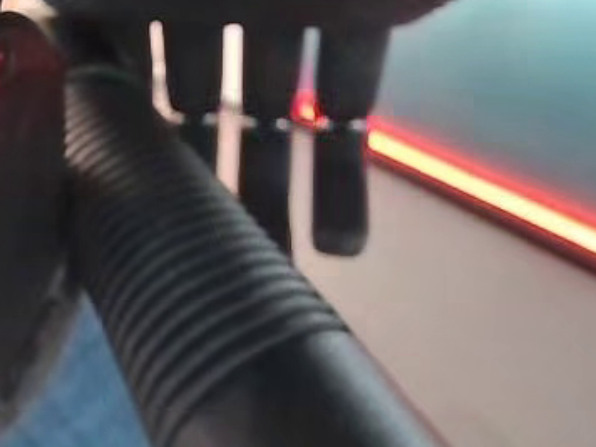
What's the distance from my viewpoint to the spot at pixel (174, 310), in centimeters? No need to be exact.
The z-distance from the camera to the spot at pixel (174, 310) is 7 cm.
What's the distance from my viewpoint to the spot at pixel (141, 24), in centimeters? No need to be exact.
The z-distance from the camera to the spot at pixel (141, 24) is 10 cm.
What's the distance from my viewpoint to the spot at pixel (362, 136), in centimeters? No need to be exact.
The z-distance from the camera to the spot at pixel (362, 136) is 13 cm.
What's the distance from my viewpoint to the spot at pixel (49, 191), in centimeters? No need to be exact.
The z-distance from the camera to the spot at pixel (49, 191) is 7 cm.
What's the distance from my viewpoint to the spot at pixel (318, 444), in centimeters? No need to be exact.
The z-distance from the camera to the spot at pixel (318, 444) is 6 cm.
